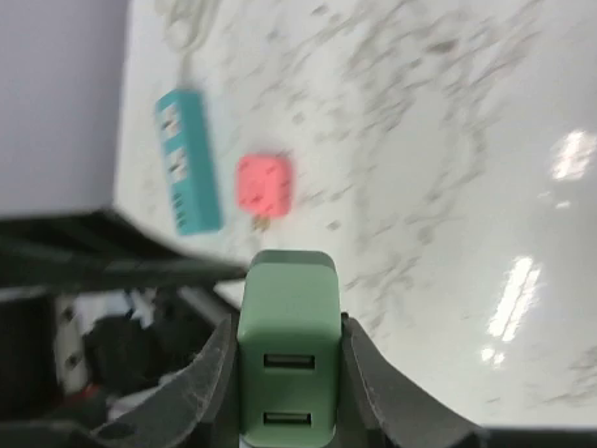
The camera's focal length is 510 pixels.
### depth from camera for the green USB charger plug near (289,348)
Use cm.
11.8

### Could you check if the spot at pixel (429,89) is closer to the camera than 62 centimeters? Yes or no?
Yes

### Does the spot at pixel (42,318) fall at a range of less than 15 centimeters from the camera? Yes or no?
No

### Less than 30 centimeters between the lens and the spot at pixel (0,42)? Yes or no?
No

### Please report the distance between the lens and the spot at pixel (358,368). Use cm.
10.0

